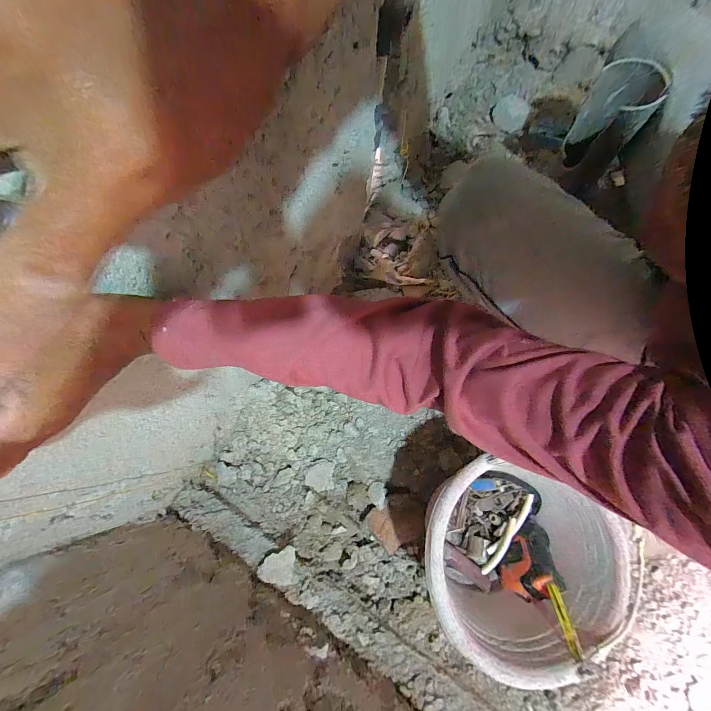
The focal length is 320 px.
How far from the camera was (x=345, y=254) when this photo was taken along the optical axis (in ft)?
2.466

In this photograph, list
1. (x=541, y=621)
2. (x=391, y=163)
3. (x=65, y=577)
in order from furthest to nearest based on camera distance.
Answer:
1. (x=391, y=163)
2. (x=541, y=621)
3. (x=65, y=577)

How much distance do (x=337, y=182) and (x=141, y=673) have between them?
1.971 feet

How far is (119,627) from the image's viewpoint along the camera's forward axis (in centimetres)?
28.3

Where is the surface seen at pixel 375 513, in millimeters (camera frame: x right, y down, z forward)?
(35, 270, 539)

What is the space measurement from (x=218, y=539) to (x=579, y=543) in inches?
21.10

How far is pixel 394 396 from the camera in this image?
28.2 centimetres

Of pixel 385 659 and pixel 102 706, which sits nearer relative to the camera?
pixel 102 706

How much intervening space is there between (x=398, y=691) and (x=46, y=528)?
19.18 inches

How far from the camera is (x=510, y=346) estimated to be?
24.4 cm

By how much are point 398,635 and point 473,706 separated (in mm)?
130

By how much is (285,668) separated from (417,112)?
92.3cm

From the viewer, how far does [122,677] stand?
24.7 cm

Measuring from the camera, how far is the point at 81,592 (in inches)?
11.44

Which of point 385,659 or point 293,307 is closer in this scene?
point 293,307

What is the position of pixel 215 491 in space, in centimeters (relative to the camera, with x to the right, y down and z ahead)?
(-25.3, 24.6, 57.0)

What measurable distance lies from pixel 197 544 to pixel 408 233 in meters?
0.766

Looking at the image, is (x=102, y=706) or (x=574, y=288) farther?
(x=574, y=288)

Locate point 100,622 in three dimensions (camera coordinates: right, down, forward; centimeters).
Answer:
(-22.3, 23.3, 27.5)

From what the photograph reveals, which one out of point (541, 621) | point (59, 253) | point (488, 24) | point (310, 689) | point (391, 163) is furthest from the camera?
point (488, 24)

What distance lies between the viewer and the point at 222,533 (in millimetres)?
515

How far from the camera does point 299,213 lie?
0.440 meters

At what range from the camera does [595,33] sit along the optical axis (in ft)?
2.326
